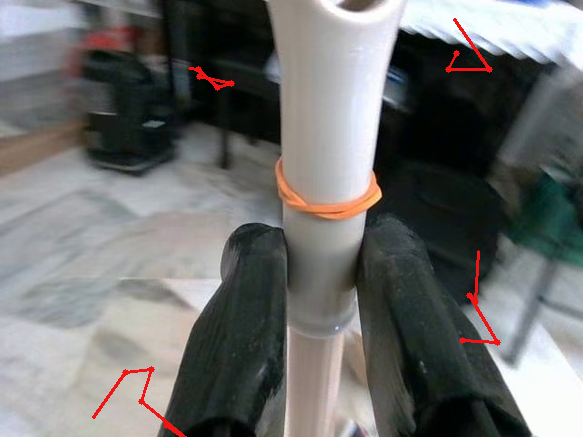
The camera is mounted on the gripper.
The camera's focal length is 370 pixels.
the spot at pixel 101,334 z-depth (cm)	88
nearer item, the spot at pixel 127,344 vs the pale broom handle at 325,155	pale broom handle at 325,155
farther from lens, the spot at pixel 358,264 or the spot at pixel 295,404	spot at pixel 295,404
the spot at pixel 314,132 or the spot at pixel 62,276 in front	spot at pixel 314,132
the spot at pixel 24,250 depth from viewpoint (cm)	104
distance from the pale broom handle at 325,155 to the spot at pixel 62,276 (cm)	112
